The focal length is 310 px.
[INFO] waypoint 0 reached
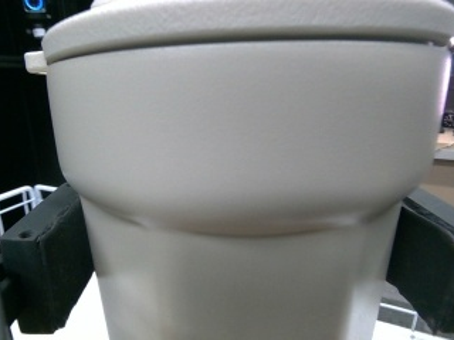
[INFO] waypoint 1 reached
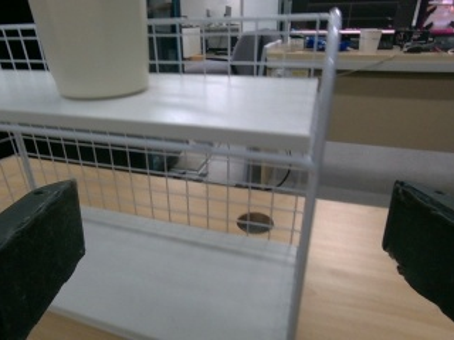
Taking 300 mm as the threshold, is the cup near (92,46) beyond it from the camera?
No

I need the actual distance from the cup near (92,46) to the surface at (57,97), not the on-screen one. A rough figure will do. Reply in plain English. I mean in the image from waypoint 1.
Estimated: 58 mm.

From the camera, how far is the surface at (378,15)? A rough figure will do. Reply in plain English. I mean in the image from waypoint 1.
Around 1625 mm.

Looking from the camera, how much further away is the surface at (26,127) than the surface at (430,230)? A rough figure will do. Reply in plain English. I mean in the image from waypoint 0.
About 1011 mm further away.

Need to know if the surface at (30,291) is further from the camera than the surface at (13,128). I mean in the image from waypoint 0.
No

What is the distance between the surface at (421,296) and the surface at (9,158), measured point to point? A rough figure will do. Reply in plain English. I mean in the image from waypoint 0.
About 1269 mm.

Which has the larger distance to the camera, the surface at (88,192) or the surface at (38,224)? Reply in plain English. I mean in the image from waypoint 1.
The surface at (88,192) is more distant.

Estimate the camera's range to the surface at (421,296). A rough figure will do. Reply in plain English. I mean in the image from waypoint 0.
Roughly 76 mm.

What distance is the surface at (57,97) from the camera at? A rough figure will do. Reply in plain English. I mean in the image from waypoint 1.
Around 224 mm.

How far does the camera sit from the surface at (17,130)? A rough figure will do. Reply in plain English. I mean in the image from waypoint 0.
I'd say 1051 mm.

